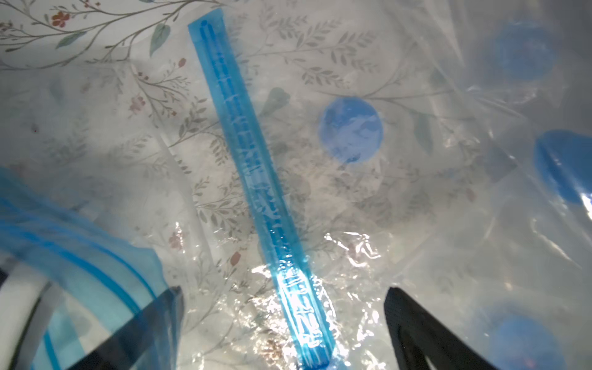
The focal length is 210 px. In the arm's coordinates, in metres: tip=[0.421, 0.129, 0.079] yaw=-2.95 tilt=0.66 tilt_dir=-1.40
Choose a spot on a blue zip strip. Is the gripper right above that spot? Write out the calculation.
Blue zip strip: at (253, 173)
Where the gripper would land: (287, 270)
Error right in the image ≈ -0.030 m
Error up in the image ≈ 0.072 m
Image right, in the arm's axes = (cos(yaw), sin(yaw)) = (cos(-2.95), sin(-2.95)) = (-0.982, -0.190)
Image up, in the arm's axes = (-sin(yaw), cos(yaw)) = (0.190, -0.982)
Move = error right * image right + error up * image up = -0.030 * (-0.982, -0.190) + 0.072 * (0.190, -0.982) = (0.043, -0.065) m
Target = tip + move = (0.421, 0.129) + (0.043, -0.065) = (0.464, 0.064) m
Distance to move = sqrt(0.043^2 + (-0.065)^2) = 0.078 m
Lined up (within 0.02 m)? 0.078 >= 0.02, so no
